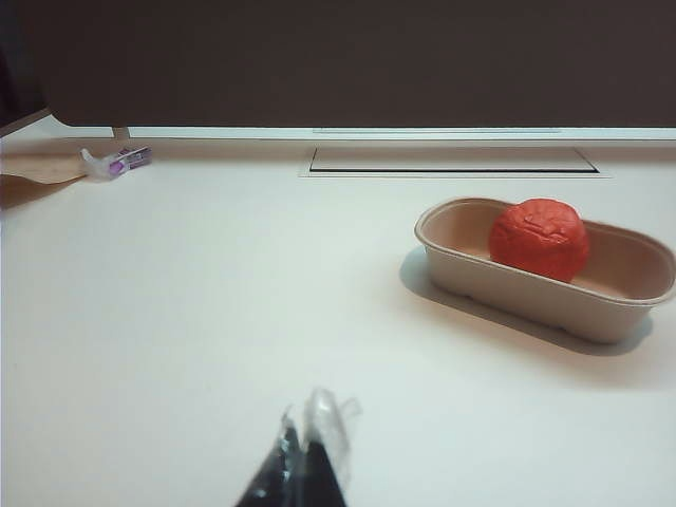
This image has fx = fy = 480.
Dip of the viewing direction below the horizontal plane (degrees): 31 deg
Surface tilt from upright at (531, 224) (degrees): 59 deg
